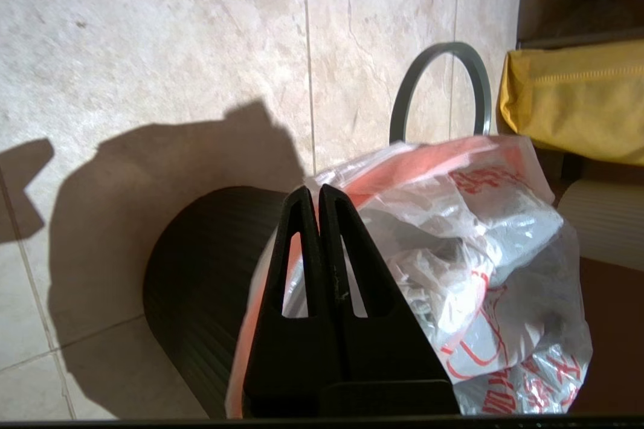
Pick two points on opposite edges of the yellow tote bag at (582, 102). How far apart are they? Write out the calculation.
True size: about 17.5 cm
Edges: (582, 47), (582, 155)
Apparent size = 155 - 47 = 108 px
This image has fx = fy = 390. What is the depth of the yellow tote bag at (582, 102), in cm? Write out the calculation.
Depth = focal length * true size / apparent size = 390 * 17.5 / 108 = 63.2 cm
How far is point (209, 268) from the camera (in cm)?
28.5
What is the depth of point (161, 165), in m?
0.36
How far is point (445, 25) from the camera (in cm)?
53.8
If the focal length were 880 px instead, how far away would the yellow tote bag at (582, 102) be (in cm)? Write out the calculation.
Depth = focal length * true size / apparent size = 880 * 17.5 / 108 = 142.6 cm
